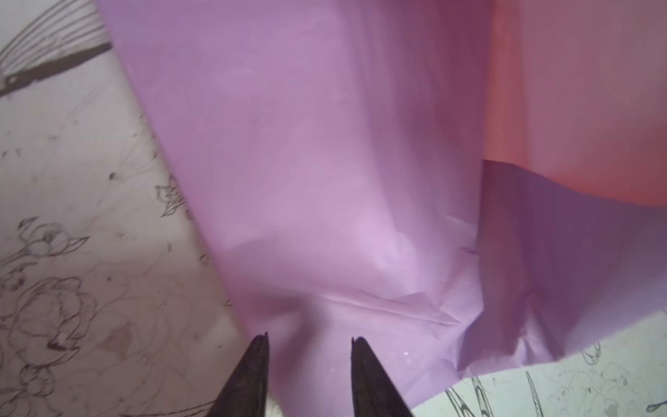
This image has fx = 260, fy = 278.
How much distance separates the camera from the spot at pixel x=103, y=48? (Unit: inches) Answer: 4.5 in.
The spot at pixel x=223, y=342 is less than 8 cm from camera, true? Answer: No.
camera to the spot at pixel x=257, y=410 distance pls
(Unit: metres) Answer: 0.076 m.
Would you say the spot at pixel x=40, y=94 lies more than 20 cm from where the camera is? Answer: No.
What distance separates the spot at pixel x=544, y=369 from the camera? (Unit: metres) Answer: 0.183 m.
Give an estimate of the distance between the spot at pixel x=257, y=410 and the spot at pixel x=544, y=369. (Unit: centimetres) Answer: 19.5 cm.
